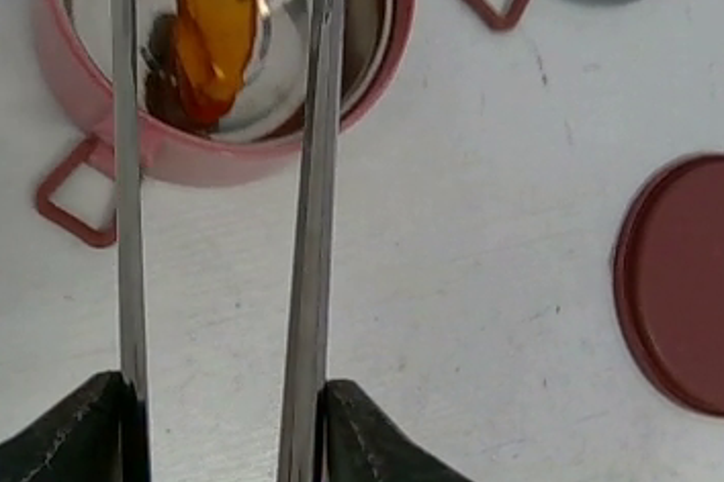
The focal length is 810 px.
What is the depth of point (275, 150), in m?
0.295
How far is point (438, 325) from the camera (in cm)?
38.5
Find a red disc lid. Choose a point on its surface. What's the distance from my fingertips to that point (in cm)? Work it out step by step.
Where the fingertips would meet: pixel (223, 396), depth ~ 14.9 cm
Red disc lid: pixel (720, 266), depth ~ 42.2 cm
Ahead = object depth - fingertip depth = 42.2 - 14.9 = 27.3 cm
Right of the fingertips ~ 25.4 cm
Down from the fingertips ~ -3.8 cm
Straight-line distance = sqrt(ahead**2 + right**2 + down**2) = sqrt(27.3**2 + 25.4**2 + (-3.8)**2) = 37.5 cm
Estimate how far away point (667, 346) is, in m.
0.410
